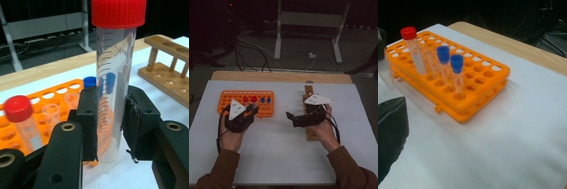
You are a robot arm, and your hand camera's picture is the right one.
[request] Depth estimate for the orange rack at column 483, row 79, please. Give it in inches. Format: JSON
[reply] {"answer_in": 10.8}
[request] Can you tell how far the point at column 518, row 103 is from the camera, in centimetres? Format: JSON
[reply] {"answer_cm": 29.7}
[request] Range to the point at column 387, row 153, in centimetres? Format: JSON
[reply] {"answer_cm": 7.0}
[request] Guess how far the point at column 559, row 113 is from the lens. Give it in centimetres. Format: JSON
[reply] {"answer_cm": 27.7}
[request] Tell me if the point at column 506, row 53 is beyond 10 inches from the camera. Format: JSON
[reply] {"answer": true}
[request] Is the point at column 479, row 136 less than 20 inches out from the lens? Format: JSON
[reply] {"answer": true}
